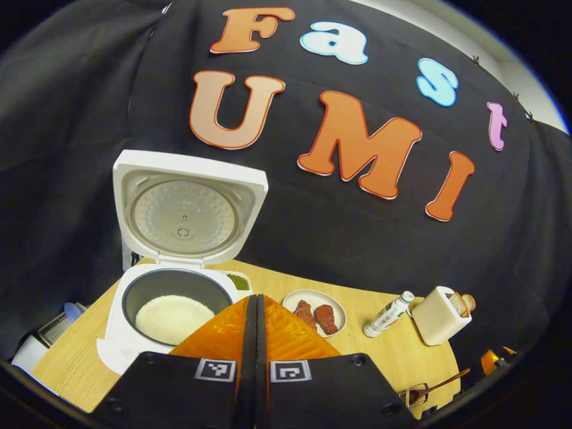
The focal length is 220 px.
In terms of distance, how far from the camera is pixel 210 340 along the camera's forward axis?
85mm

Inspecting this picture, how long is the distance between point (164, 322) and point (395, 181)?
75.2 centimetres

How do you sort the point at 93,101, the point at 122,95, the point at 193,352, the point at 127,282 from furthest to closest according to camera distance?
the point at 122,95, the point at 93,101, the point at 127,282, the point at 193,352

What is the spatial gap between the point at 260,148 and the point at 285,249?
401 mm

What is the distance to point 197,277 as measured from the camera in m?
0.41

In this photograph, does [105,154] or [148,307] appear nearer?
[148,307]

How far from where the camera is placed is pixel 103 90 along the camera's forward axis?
0.43 metres

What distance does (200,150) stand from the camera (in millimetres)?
694

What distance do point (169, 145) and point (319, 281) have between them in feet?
2.72

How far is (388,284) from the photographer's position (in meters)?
0.77

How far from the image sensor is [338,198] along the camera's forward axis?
0.67 meters

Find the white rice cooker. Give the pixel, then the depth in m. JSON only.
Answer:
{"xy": [128, 331], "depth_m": 0.224}

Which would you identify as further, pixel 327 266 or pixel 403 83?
pixel 327 266

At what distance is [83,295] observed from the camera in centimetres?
62.0

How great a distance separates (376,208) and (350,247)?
6.88 inches

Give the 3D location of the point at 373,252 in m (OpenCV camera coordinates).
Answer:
(0.314, 0.153, 0.719)

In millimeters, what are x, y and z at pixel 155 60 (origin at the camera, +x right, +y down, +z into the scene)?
(-485, -700, 527)

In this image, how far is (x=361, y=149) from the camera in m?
0.60
